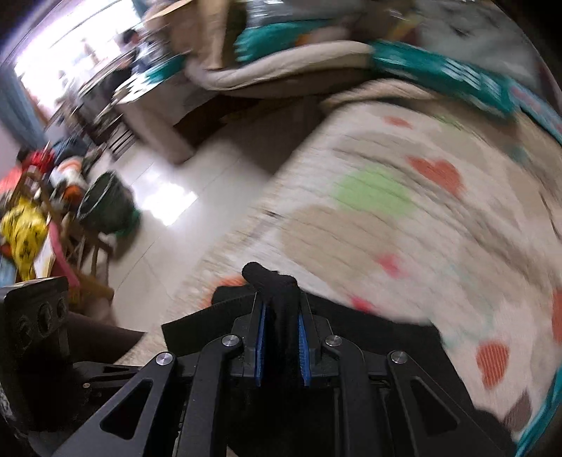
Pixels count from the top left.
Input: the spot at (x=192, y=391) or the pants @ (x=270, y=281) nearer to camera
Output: The spot at (x=192, y=391) is nearer the lens.
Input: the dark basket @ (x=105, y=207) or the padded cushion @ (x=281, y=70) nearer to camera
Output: The padded cushion is nearer the lens.
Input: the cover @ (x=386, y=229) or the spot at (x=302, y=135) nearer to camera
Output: The cover @ (x=386, y=229) is nearer the lens.
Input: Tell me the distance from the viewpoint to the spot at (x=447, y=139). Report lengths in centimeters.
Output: About 25.0 cm from the camera.
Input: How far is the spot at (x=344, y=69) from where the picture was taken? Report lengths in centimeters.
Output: It's 34.0 cm away.
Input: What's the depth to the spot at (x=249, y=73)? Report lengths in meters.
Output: 0.429 m.
